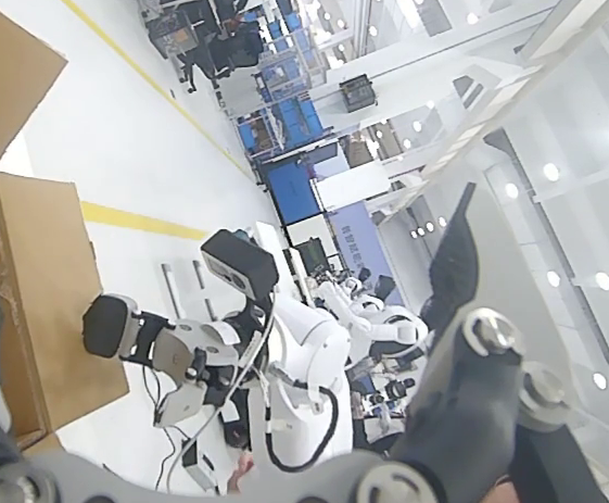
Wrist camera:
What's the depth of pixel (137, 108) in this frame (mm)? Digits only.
3553

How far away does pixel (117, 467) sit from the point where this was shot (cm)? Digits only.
194.3

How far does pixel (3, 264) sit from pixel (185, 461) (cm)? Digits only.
232.9

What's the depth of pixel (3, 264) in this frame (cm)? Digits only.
41.1

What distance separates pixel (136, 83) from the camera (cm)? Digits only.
373.7

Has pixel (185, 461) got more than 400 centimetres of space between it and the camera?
no

